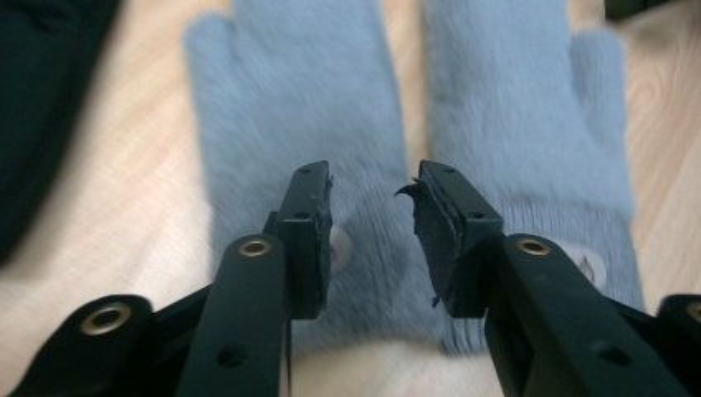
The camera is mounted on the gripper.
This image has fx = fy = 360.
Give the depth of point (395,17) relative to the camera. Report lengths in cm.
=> Around 21.5 centimetres.
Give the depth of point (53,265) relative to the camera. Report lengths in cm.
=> Around 14.3 centimetres.
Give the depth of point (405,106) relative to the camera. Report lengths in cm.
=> Around 19.1 centimetres.
